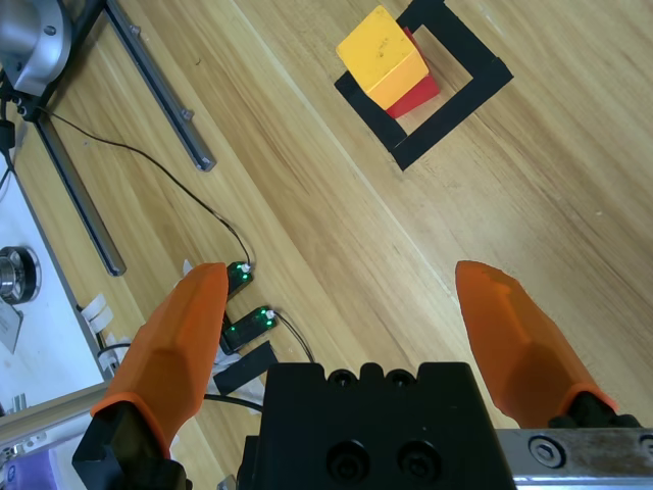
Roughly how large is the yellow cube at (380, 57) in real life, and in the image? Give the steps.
Actual size ≈ 5.1 cm
Opposite edges: (356, 28), (408, 90)
Size in pixels = sqrt((408 - 356)^2 + (90 - 28)^2) = 81 px
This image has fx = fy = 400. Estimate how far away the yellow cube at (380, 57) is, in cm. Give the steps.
Depth = focal length * actual size / size in pixels = 400 * 5.1 / 81 = 25.2 cm
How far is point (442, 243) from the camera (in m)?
0.312
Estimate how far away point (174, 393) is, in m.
0.097
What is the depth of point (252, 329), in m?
0.384
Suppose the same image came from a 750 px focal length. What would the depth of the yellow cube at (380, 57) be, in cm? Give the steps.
Depth = focal length * actual size / size in pixels = 750 * 5.1 / 81 = 47.2 cm
